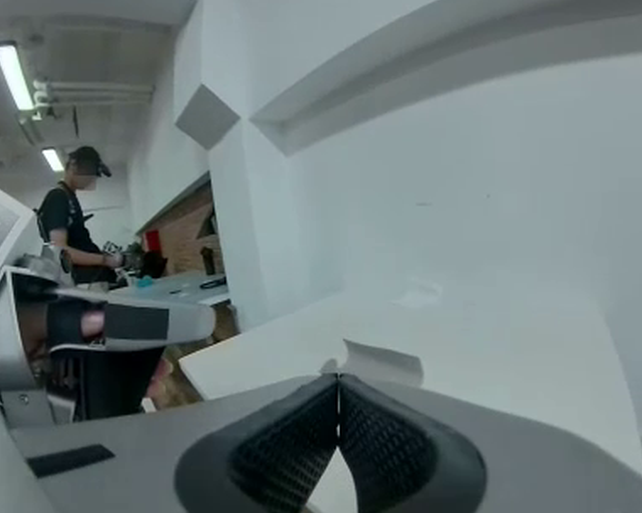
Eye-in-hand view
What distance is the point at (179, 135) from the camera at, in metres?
I'd say 1.736 m.
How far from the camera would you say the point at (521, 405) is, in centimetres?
Roughly 25.9 cm.
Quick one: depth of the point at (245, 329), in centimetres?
It's 122.9 cm away.
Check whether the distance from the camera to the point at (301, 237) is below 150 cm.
yes
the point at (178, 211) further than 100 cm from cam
yes
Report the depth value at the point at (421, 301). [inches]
The camera is 27.6 in from the point at (421, 301).
